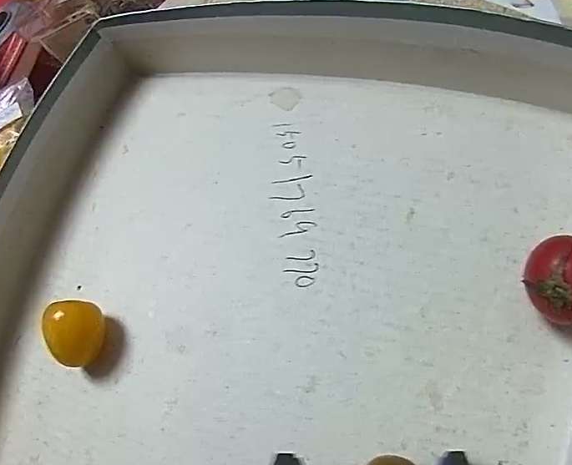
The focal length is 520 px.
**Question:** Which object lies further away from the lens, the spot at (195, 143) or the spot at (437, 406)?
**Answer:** spot at (195, 143)

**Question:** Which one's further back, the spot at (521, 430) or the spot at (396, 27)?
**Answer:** spot at (396, 27)

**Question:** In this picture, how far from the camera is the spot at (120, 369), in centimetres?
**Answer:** 15.7

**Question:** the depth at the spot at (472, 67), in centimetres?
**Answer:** 15.7

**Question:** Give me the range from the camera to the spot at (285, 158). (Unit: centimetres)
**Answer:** 17.2

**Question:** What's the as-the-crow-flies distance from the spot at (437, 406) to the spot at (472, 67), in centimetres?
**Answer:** 10.9

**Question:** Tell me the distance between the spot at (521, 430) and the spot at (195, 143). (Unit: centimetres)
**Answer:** 14.7

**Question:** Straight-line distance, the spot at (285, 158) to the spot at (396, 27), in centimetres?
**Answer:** 5.8

